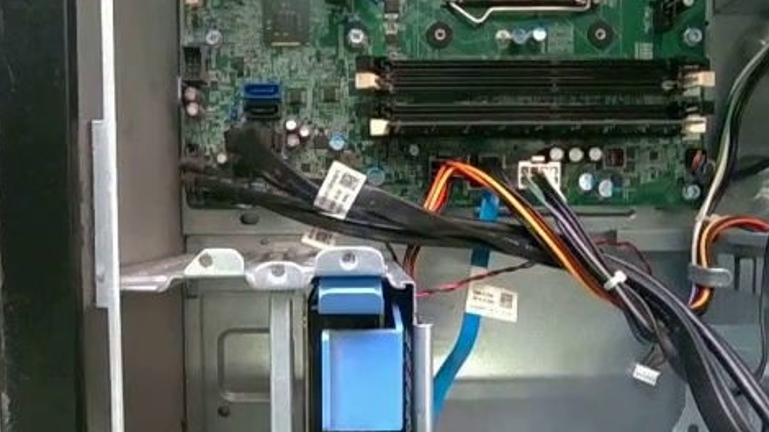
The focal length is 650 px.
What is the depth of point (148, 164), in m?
0.25
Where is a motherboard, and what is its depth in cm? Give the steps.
Position in the image: (401, 7)
Edge pixels: (182, 25), (704, 25)
Span in the image = 704 - 182 = 522 px
Physical span ≈ 24.3 cm
Depth = focal length × physical span / span in the image = 650 × 24.3 / 522 = 30.3 cm
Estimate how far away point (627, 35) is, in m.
0.30
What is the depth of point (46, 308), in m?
0.15
